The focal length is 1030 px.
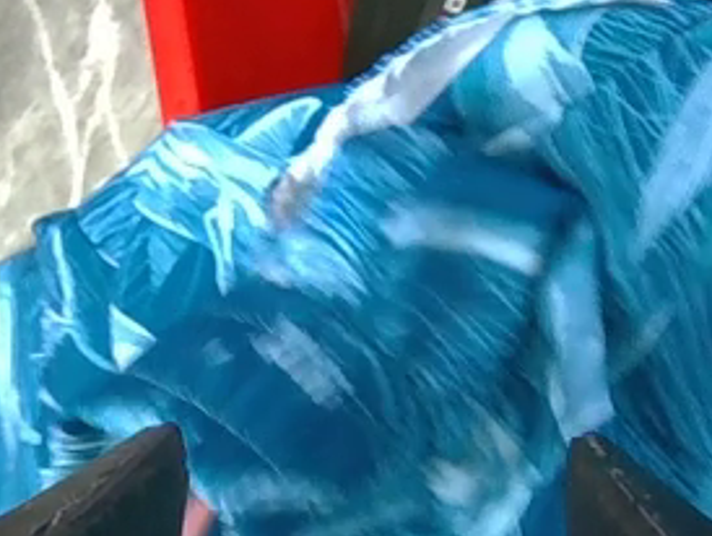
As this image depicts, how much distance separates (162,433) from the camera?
0.140 m

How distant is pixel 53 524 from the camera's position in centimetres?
10.3

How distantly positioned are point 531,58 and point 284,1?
14.7 cm

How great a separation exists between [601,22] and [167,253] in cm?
12.7

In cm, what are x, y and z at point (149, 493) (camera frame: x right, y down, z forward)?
(-2.5, 2.8, 12.6)

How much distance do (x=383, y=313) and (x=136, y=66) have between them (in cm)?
22.6

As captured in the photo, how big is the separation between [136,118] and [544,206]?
233mm

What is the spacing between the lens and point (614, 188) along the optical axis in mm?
165

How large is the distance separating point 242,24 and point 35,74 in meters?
0.145

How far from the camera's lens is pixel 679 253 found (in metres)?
0.162

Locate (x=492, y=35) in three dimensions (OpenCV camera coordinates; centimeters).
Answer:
(2.3, -3.9, 17.2)

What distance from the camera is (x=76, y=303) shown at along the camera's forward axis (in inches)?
11.21

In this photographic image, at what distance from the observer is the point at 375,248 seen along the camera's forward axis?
0.179 metres

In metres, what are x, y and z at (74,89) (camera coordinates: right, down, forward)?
(-0.104, -0.065, 0.386)

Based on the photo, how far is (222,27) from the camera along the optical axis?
27.4cm

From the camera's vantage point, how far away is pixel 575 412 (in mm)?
172

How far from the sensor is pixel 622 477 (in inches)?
4.63
